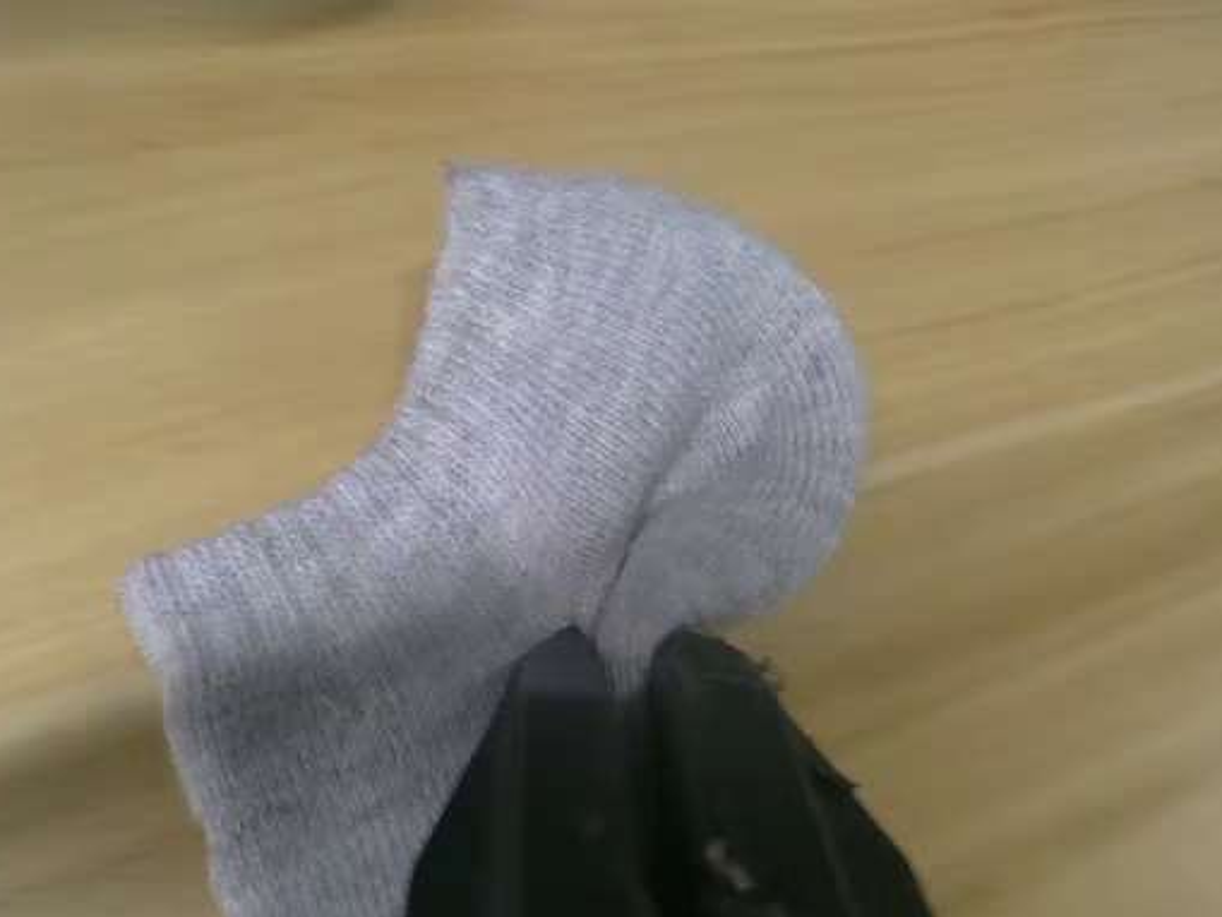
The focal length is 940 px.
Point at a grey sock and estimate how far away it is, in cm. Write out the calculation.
Position in the image: (620, 450)
Edge pixels: (219, 898), (736, 229)
Span in the image = sqrt((736 - 219)^2 + (898 - 229)^2) = 845 px
Actual span: about 8.6 cm
Depth = focal length * actual span / span in the image = 940 * 8.6 / 845 = 9.6 cm
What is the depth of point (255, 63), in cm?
12.0
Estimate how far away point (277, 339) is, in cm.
10.6
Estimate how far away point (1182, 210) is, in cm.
15.9
